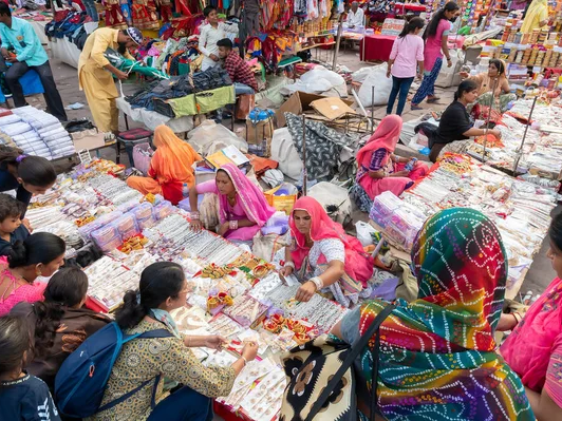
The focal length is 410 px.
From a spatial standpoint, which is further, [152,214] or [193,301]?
[152,214]

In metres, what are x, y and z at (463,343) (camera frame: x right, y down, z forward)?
(0.56, 0.41, 1.25)

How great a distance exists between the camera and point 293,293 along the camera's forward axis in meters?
3.11

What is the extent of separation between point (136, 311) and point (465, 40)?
11.7 meters

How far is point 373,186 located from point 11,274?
3446 mm

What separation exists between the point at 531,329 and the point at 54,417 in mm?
2049

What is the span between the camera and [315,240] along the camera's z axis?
3.06m

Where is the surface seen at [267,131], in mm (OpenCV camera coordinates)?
(-203, -1225, 6283)

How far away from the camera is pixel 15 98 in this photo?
686 centimetres

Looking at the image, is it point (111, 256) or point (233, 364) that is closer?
point (233, 364)

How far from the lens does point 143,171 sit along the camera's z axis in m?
5.41

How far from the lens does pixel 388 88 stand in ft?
26.9

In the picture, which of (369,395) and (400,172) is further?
(400,172)

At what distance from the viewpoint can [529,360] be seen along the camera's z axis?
1711 millimetres

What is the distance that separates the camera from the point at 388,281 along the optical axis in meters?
3.28

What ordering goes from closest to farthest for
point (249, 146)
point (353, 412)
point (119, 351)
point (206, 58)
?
point (353, 412)
point (119, 351)
point (249, 146)
point (206, 58)

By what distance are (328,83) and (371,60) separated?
4.92 meters

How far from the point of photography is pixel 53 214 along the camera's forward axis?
383cm

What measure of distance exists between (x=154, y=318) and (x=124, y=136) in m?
4.24

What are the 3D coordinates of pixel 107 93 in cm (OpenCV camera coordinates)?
(-270, -182, 633)

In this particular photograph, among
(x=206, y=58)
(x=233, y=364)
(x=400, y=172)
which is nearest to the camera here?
(x=233, y=364)

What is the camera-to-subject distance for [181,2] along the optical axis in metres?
9.38

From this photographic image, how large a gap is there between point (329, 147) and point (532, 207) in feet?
8.18
